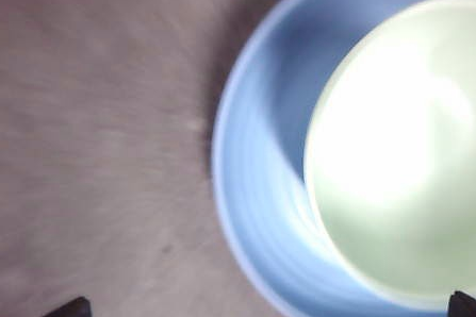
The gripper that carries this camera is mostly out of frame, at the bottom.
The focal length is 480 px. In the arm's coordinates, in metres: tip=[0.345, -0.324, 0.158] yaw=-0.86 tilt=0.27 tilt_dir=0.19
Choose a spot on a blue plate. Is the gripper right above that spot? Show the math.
Blue plate: at (283, 66)
Going straight down, the gripper lands at: (240, 219)
Error right in the image ≈ 0.022 m
Error up in the image ≈ 0.078 m
Image right, in the arm's axes = (cos(yaw), sin(yaw)) = (cos(-0.86), sin(-0.86)) = (0.652, -0.758)
Image up, in the arm's axes = (-sin(yaw), cos(yaw)) = (0.758, 0.652)
Move = error right × image right + error up × image up = 0.022 × (0.652, -0.758) + 0.078 × (0.758, 0.652) = (0.073, 0.034) m
Target = tip + move = (0.345, -0.324) + (0.073, 0.034) = (0.418, -0.290) m
Distance to move = √(0.073² + 0.034²) = 0.081 m
Lined up (within 0.02 m)? 0.081 ≥ 0.02, so no
